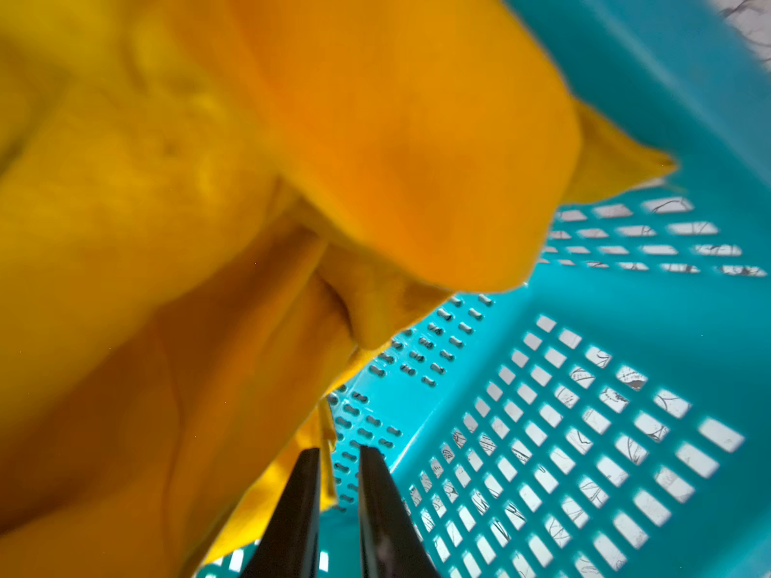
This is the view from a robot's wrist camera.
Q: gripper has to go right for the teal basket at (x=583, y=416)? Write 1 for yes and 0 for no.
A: 1
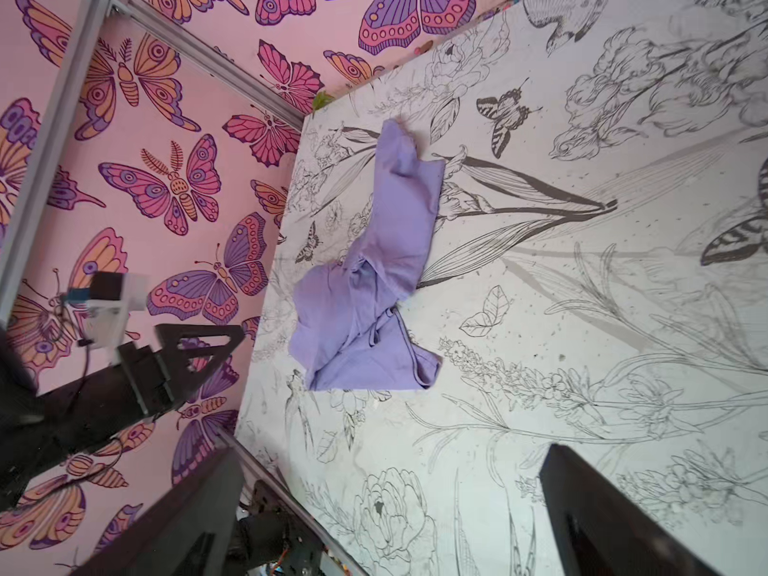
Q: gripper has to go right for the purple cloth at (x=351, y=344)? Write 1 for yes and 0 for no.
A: 0
